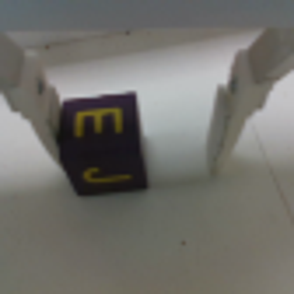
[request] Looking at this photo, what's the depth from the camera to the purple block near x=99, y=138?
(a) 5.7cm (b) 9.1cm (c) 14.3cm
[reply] c
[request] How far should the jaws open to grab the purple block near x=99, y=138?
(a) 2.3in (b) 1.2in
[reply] b
